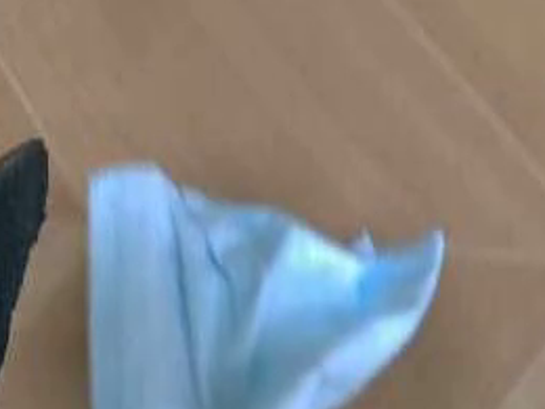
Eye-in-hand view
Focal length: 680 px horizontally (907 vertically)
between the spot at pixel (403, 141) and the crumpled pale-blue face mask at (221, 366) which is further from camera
The spot at pixel (403, 141).
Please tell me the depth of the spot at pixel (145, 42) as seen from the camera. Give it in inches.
Around 11.7 inches.
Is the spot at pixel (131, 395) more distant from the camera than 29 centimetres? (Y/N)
N.
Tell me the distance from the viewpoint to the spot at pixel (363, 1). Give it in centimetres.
Around 29.9 centimetres.
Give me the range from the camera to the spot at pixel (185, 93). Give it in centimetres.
Around 29.1 centimetres.
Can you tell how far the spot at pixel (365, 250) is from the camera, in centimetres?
Around 26.8 centimetres.
